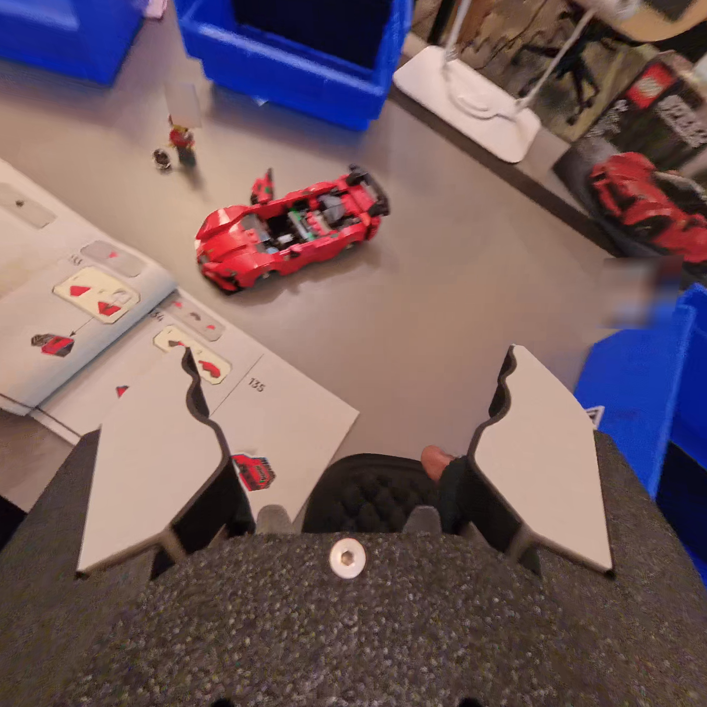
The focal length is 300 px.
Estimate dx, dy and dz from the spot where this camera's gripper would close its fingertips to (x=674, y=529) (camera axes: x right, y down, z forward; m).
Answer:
(0.299, 0.172, 0.130)

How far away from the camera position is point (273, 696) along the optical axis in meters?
0.037

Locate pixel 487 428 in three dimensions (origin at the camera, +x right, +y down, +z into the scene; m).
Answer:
(0.036, 0.020, 0.079)

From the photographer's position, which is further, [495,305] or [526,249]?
[526,249]

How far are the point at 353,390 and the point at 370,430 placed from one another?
3.6 centimetres

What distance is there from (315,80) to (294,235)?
6.68 inches

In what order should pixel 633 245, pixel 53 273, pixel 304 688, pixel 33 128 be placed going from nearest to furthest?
pixel 304 688 → pixel 53 273 → pixel 33 128 → pixel 633 245

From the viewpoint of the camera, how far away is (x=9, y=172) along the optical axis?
242 mm

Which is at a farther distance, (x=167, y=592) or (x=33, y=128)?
(x=33, y=128)

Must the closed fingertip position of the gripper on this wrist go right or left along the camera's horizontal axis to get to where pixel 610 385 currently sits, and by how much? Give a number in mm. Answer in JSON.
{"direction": "right", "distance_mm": 233}

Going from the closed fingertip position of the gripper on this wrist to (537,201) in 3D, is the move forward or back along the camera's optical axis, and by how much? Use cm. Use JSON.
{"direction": "forward", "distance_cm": 27.6}

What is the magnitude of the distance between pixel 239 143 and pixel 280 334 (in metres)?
0.227

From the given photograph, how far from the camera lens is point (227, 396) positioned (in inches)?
8.92

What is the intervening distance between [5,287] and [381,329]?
279 millimetres

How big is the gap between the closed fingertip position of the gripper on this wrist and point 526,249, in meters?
0.345

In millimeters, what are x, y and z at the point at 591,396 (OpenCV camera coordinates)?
(227, 41, 282)

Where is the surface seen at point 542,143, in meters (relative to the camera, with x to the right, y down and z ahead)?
(0.308, -0.342, 0.481)

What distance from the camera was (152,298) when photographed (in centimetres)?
22.3

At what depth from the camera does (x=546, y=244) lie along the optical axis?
1.283 ft

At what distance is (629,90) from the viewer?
1.189 ft

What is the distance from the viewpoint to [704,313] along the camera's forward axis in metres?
0.268

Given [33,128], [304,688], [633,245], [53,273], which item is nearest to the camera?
[304,688]

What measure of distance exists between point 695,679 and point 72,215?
1.240 ft

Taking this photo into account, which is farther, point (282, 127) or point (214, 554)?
point (282, 127)

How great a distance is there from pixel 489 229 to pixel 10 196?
18.28 inches

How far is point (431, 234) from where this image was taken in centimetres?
34.4

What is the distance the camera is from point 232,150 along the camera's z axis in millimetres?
313
